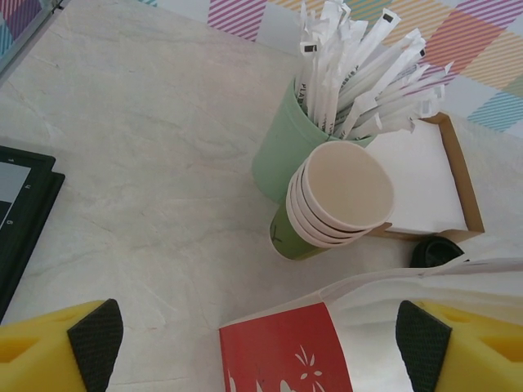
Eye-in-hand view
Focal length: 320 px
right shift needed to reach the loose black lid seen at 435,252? Yes.
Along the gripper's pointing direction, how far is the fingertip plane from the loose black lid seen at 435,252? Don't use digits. Twenty-nine centimetres.
